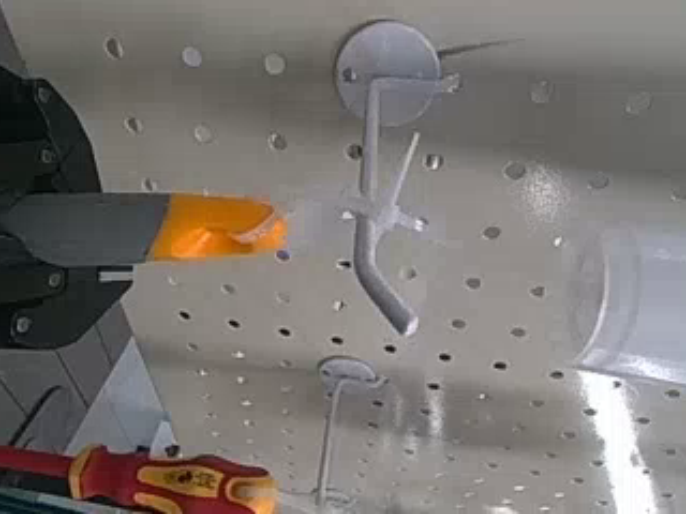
the spot at 230,33 distance to camera: 14.9 centimetres
the spot at 356,341 distance to camera: 25.1 centimetres
the spot at 275,442 distance to camera: 35.2 centimetres
the spot at 292,382 distance to camera: 28.9 centimetres
the spot at 620,352 distance to camera: 8.5 centimetres
the spot at 607,356 distance to camera: 8.5 centimetres
